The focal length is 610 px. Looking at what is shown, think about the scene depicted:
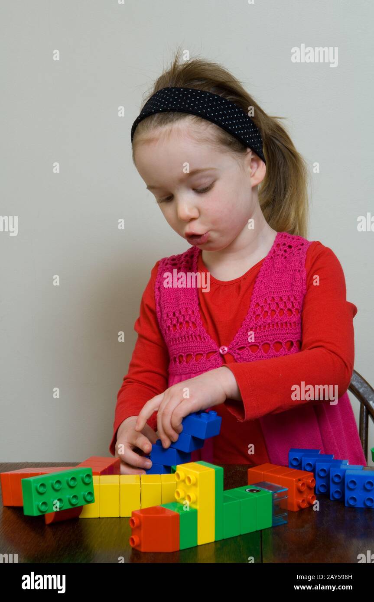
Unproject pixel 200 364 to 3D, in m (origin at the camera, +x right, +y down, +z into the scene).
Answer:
(0.02, 0.11, 1.06)

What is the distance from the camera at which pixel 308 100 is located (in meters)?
1.57

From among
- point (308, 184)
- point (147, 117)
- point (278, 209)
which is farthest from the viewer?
point (308, 184)

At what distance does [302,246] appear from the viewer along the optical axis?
111cm

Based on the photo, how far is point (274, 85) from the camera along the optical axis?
1.57 metres

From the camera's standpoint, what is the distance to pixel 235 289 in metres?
1.12

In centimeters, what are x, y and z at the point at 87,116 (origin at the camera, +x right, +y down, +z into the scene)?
(-26, -49, 161)

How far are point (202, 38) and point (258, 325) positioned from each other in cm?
89

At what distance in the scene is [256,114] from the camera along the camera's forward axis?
1.14 meters

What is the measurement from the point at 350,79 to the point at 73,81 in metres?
0.72

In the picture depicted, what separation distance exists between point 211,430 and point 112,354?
939 mm

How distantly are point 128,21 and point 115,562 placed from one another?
142 centimetres

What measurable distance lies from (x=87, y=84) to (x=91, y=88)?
0.04ft

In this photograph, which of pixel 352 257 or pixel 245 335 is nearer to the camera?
pixel 245 335

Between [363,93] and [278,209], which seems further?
[363,93]

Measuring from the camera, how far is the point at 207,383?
813mm

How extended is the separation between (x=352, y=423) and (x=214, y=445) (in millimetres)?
257

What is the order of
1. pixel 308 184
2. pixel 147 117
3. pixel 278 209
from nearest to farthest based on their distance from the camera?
pixel 147 117 → pixel 278 209 → pixel 308 184

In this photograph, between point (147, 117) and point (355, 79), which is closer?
point (147, 117)

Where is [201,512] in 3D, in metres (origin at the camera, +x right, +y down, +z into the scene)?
(0.01, 0.21, 0.60)

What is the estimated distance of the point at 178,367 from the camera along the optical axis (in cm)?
111

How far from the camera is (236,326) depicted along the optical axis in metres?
1.09

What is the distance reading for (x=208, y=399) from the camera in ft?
2.62
